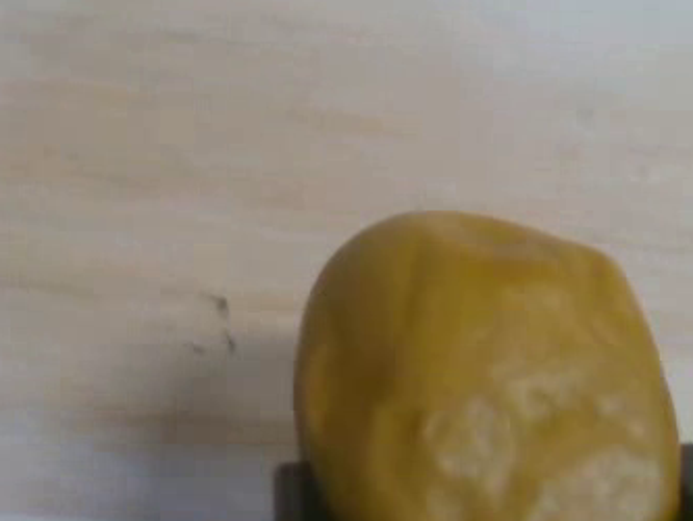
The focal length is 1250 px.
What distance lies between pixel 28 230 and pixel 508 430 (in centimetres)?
13.9

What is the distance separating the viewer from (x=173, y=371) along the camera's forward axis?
260mm

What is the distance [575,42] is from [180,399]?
0.124 m

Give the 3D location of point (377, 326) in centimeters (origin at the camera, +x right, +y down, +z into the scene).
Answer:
(0.4, 0.9, 17.1)

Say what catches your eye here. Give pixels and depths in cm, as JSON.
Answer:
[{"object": "board", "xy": [219, 61], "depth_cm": 28.2}, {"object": "potato", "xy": [492, 434], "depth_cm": 15.9}]

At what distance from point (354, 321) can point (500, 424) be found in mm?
27

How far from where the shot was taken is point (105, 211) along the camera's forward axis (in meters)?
0.268

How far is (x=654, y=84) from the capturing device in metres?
0.298

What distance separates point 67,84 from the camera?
27.4 centimetres

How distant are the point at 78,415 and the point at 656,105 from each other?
149 mm

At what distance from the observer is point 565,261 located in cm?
17.8

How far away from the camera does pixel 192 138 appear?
27.6 centimetres

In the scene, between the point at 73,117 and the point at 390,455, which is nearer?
the point at 390,455

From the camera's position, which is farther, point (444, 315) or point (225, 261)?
point (225, 261)

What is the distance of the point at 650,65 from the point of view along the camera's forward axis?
29.9 centimetres

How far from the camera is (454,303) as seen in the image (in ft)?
0.552

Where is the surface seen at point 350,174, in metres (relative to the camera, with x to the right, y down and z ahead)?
(0.001, -0.019, 0.280)
